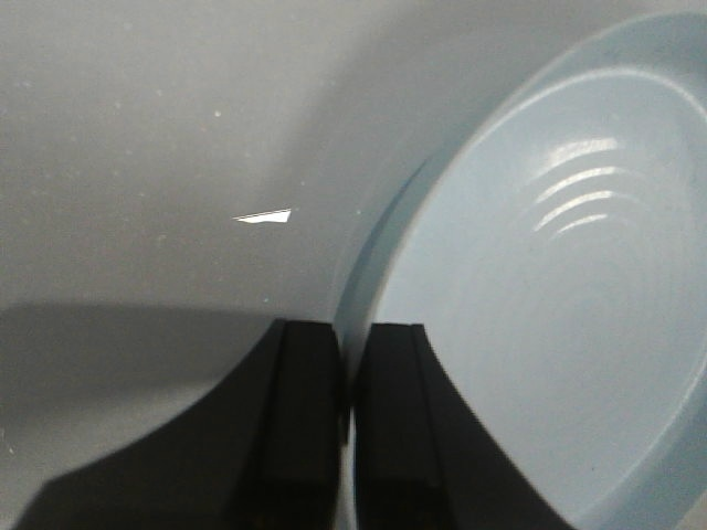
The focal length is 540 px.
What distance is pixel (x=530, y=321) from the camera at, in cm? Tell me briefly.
The estimated depth of pixel (x=530, y=321) from the camera is 15.9 centimeters.

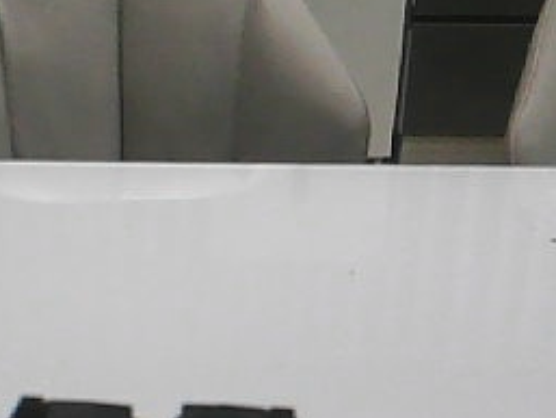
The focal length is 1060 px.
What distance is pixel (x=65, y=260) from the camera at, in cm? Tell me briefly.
The estimated depth of pixel (x=65, y=260) from the camera is 69.9 centimeters.

